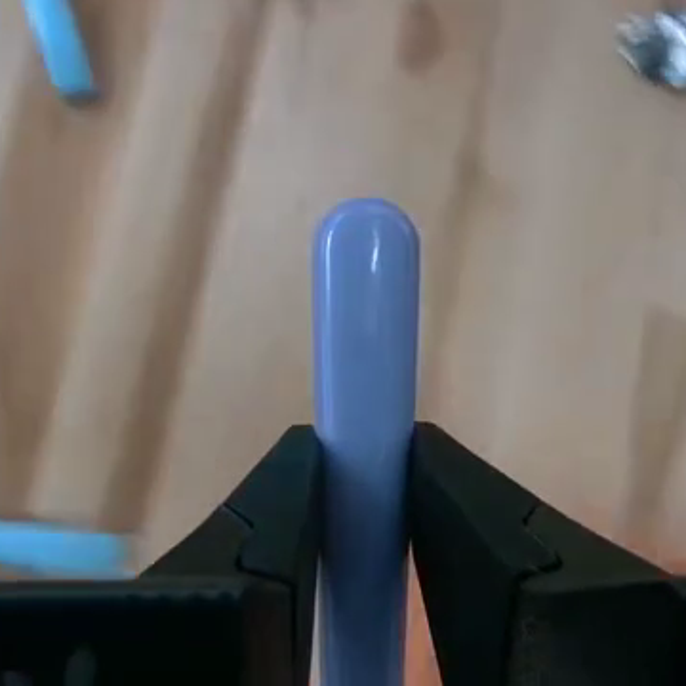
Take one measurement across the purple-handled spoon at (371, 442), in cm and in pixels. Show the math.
Physical size ≈ 1.4 cm
Opposite edges: (321, 442), (410, 442)
Size in pixels = 410 - 321 = 89 px
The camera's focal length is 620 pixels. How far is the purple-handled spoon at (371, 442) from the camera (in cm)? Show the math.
Distance from the camera = focal length · physical size / size in pixels = 620 · 1.4 / 89 = 9.8 cm
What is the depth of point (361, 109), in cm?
25.1
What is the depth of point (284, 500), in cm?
7.5
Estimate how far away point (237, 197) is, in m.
0.242
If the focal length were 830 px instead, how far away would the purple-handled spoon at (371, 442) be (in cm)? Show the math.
Distance from the camera = focal length · physical size / size in pixels = 830 · 1.4 / 89 = 13.1 cm
